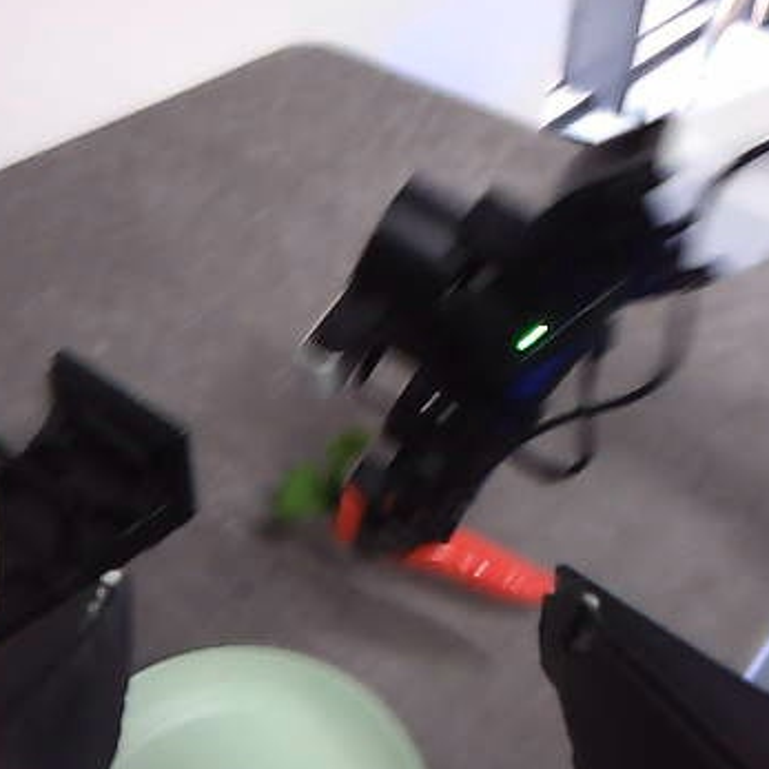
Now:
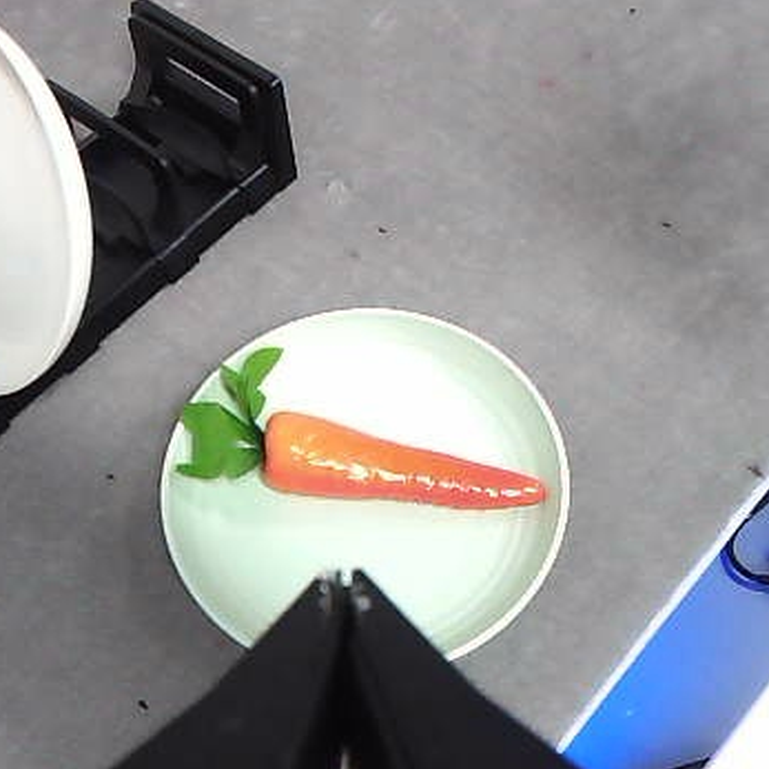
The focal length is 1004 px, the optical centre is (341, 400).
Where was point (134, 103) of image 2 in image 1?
[46, 439]
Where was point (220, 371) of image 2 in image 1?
hidden
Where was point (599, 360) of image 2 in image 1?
[475, 707]
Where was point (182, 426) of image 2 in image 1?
hidden
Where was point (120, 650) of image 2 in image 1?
out of view
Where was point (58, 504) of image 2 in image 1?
out of view
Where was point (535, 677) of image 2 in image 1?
out of view
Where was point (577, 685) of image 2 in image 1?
out of view
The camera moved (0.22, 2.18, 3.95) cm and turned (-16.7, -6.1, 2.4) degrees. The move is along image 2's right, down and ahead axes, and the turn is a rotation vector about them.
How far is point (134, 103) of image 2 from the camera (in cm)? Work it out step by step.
Same point in image 1: (46, 439)
Lens distortion: small
Without the rotation = (46, 439) rotated by (16.7, 6.1, -2.4) degrees = (148, 154)
Parallax in y = 154 - 103 = 51 px
Pixels from centre = 154 - 400 = -246 px
Depth = (focal length × move down - pixels from centre × move ahead) / parallax = (1004 × 2.18 - (-246) × 3.95) / 51 = (2188.72 - (-971.7)) / 51 = 3160.42 / 51 = 62.0 cm
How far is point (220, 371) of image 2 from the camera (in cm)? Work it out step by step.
Same point in image 1: hidden, so can't triangulate
Estimated depth ≈ 53.6 cm
